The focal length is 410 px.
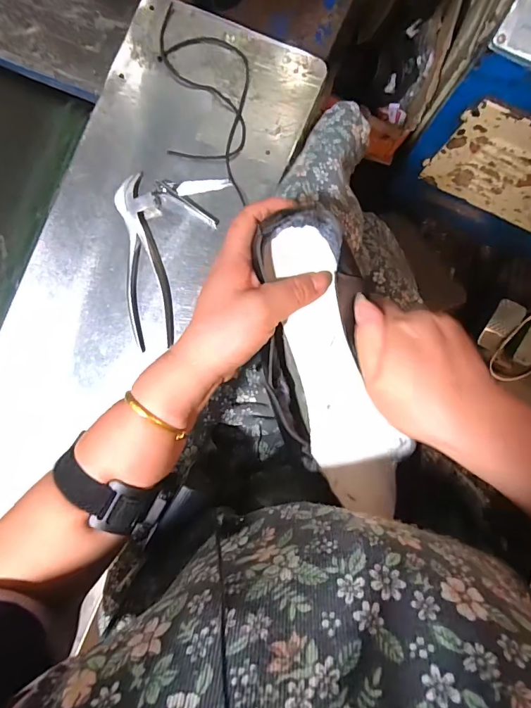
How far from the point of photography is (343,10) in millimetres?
527

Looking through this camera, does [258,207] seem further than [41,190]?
No

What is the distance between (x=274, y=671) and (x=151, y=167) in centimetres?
46.7

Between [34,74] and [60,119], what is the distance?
5.9cm

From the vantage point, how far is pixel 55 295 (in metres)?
0.47

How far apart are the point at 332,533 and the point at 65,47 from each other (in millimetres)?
572

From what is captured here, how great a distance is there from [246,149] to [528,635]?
1.533ft

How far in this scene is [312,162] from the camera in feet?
1.36

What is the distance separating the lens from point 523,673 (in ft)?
0.52

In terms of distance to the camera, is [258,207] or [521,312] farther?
[521,312]

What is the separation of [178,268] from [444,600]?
1.282ft

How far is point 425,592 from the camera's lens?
188mm

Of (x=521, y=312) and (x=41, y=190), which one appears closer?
(x=41, y=190)

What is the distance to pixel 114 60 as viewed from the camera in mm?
458

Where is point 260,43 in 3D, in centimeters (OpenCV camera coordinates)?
(-0.6, -34.7, 45.6)

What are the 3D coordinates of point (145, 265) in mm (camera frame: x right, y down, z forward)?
(-136, -100, 462)

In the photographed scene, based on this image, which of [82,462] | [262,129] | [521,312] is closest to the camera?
[82,462]

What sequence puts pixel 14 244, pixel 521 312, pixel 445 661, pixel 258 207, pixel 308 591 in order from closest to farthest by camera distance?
pixel 445 661
pixel 308 591
pixel 258 207
pixel 14 244
pixel 521 312

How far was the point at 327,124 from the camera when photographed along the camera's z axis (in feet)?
1.42

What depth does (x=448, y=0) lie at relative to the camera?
857mm

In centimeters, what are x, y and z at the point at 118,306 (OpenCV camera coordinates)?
(-16.6, -5.4, 46.1)

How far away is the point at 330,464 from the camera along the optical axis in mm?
305

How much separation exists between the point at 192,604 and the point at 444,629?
0.11m
